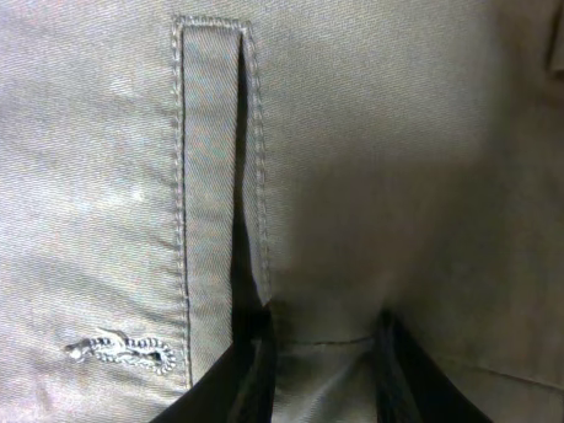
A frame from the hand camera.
Vertical direction from the tool axis to the stitched pocket slit located at 240,165 in wrist view ... up
required lateral move for the stitched pocket slit located at 240,165 ... left
